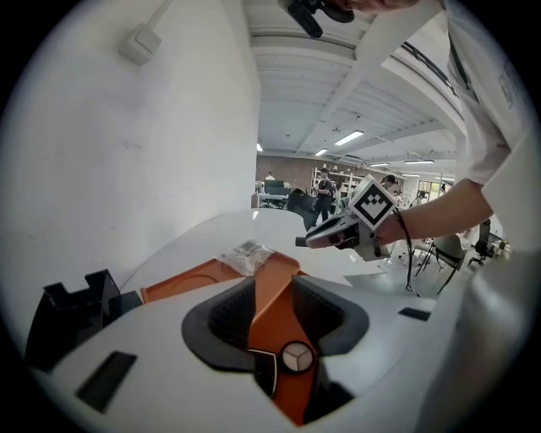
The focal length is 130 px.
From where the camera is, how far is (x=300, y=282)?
3.40 inches

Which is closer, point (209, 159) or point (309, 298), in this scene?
point (309, 298)

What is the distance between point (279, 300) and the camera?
0.735 feet

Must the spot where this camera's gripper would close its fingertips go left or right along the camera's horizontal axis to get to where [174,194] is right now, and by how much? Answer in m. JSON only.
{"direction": "left", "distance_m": 0.353}

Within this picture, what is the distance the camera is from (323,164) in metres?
3.852

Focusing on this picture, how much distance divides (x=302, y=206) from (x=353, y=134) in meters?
2.261

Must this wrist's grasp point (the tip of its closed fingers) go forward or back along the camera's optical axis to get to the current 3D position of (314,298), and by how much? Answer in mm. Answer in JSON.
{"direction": "back", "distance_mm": 42}

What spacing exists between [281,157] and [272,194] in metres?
1.397

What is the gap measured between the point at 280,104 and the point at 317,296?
3012mm

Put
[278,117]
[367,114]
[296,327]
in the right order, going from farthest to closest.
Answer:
1. [278,117]
2. [367,114]
3. [296,327]

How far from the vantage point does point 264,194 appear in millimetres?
3659

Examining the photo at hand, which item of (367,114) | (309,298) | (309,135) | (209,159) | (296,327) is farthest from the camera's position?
(309,135)

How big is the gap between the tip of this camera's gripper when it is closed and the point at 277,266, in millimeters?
136

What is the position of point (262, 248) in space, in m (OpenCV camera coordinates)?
(-0.019, 0.066, 0.255)

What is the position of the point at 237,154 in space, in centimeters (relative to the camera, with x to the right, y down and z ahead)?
(-29.2, -53.5, 103.1)

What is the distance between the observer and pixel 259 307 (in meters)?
0.152

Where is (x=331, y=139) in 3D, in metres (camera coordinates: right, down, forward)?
(1.820, -2.305, 3.345)

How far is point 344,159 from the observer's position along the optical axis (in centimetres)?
377.3

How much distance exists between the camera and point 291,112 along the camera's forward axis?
7.636 ft

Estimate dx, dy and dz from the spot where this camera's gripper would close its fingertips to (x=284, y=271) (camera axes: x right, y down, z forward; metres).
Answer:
(0.016, 0.051, 0.116)

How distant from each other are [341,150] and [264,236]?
4.532m

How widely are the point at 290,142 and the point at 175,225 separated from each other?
4402 mm

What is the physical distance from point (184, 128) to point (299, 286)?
0.586 metres

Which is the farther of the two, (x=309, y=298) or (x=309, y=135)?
(x=309, y=135)

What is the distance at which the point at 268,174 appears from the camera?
13.355 ft

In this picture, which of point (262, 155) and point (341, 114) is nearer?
point (341, 114)

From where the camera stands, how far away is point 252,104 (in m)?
1.228
